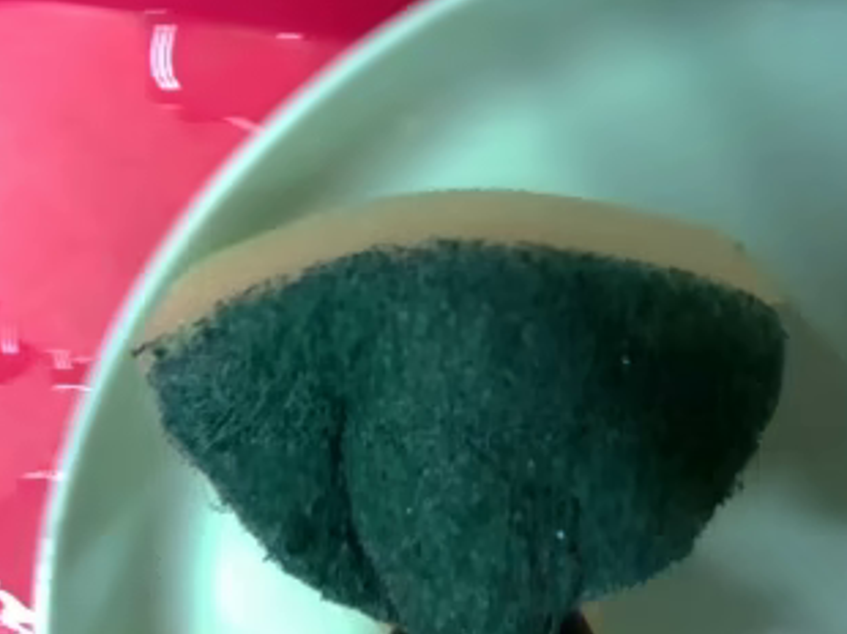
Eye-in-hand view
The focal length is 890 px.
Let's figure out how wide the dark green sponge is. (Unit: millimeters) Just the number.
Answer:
42
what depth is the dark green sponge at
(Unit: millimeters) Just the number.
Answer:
72
